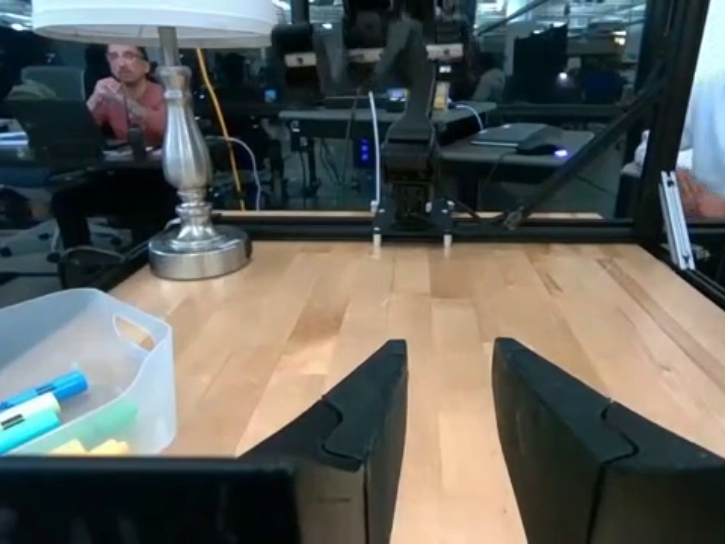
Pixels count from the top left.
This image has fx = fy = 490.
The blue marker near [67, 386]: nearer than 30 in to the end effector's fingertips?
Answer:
yes
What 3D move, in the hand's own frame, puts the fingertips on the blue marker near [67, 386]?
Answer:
left 10.8 in, then down 6.0 in, then forward 8.9 in
